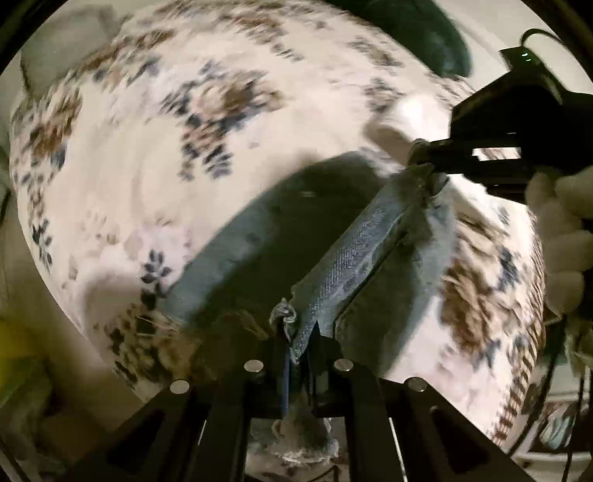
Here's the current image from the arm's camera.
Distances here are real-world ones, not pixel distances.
1. For the log: distance between the spot at pixel <292, 104> and the spot at pixel <170, 138>?
8in
2. What's the depth of the spot at pixel <131, 191> in this frame?
10in
3. Estimate how far from the lens the spot at pixel <292, 104> is.
14in
4. Give the depth of the floral bedspread near <135, 167> relative to the camera.
10in
5. The spot at pixel <204, 180> or the spot at pixel <352, 131>, farther from camera?
the spot at pixel <352, 131>
